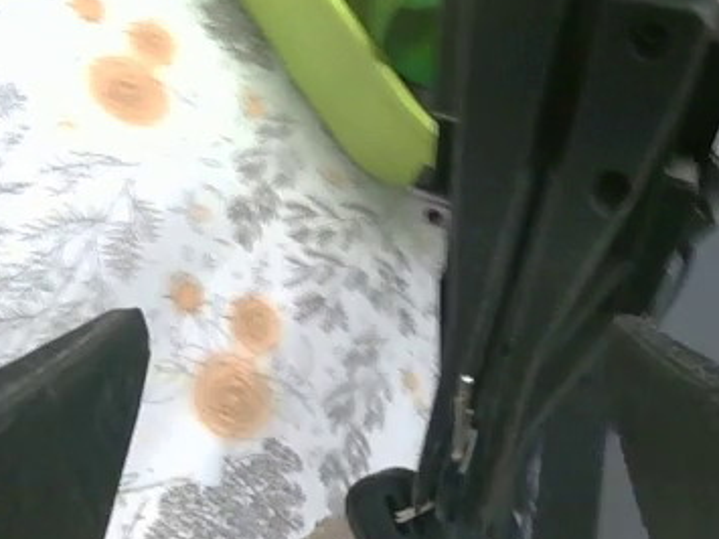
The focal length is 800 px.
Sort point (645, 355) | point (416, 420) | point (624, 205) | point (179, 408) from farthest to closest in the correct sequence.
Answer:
point (416, 420) > point (179, 408) > point (624, 205) > point (645, 355)

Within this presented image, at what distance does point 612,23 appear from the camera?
158 mm

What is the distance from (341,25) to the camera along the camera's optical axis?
1.398ft

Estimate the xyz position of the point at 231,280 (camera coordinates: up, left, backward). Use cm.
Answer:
(-0.5, 6.4, -40.5)

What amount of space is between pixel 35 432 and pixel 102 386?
24mm

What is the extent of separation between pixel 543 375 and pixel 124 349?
0.092m

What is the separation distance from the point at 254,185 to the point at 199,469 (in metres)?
0.161

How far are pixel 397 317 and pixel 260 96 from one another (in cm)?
15.5

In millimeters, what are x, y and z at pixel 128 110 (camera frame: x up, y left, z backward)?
(83, 120, -413)

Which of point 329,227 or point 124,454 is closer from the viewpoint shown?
point 124,454

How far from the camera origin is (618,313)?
0.205 m

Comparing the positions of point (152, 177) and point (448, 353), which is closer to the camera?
point (448, 353)

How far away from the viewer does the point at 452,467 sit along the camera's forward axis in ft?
0.574

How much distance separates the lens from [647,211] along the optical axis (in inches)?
7.47

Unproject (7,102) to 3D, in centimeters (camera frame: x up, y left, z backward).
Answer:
(7.9, 16.6, -37.5)

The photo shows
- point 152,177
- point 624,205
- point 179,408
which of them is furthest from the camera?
point 152,177

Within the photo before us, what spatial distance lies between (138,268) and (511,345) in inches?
9.64

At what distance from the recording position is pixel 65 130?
1.269 feet

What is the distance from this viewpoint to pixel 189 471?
349 millimetres

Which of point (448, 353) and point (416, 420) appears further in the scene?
point (416, 420)

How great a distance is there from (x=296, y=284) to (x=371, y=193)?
0.096 m

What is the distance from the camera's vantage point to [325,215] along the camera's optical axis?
46.3 cm

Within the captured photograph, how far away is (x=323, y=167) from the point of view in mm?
479
